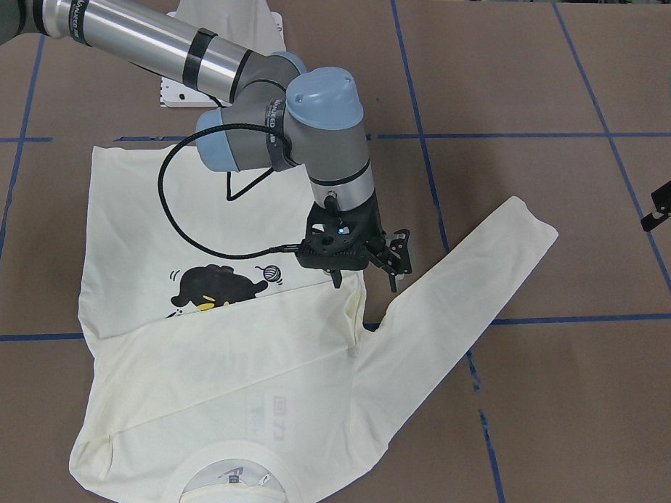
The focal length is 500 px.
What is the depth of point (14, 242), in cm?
88.6
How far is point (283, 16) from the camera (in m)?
1.144
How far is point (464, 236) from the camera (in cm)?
92.7
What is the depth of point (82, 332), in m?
0.814
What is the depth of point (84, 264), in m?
0.871
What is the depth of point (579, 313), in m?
0.879
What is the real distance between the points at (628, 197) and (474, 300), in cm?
41.2
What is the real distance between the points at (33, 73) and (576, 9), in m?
1.265
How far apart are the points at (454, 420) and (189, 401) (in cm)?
41.8
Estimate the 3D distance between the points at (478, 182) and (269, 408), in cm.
60.2
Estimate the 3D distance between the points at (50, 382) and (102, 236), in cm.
26.3
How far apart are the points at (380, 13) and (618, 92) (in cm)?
55.6
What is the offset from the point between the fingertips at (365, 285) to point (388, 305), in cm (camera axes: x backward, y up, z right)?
-12.3, -4.0, 6.6
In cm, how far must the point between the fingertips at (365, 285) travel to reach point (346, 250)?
18.9
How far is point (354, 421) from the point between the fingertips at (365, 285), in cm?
21.4
